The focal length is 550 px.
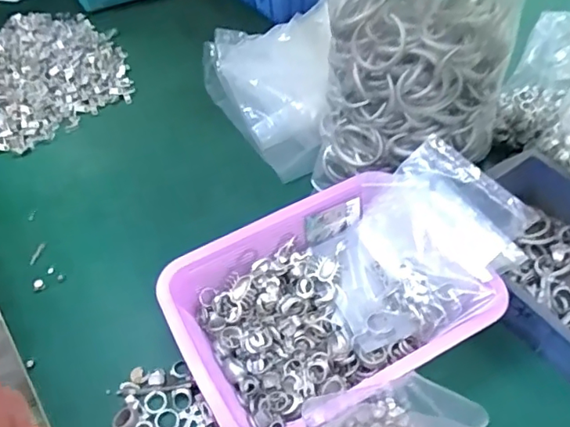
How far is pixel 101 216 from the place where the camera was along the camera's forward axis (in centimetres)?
69.9

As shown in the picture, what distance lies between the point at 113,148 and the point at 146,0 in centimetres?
40.1

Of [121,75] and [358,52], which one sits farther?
[121,75]

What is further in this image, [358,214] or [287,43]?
[287,43]

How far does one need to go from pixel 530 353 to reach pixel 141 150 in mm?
556

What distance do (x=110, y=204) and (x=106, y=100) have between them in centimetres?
23.1

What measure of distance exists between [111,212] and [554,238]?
542 millimetres

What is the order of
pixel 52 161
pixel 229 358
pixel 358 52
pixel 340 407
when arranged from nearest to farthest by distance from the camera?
pixel 340 407, pixel 229 358, pixel 358 52, pixel 52 161

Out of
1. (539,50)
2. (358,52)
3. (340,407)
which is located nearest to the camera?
(340,407)

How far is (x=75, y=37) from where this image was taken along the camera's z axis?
911mm

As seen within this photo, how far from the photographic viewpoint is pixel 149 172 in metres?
0.739

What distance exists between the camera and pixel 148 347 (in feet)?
1.910

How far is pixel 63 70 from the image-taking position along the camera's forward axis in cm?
85.1

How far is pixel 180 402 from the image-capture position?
551 millimetres

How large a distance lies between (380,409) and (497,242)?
0.689ft

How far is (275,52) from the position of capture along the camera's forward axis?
2.554 feet

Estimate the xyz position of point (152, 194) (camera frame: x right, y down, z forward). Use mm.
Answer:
(-173, -25, 712)

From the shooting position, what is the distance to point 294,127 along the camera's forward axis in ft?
2.447

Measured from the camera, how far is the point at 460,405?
0.387 metres

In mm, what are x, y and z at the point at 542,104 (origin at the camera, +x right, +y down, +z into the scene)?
(340, -144, 734)

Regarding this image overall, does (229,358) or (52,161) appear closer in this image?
(229,358)

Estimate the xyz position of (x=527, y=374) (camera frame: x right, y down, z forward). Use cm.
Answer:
(25.0, 16.6, 56.6)

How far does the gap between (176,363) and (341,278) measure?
198 millimetres
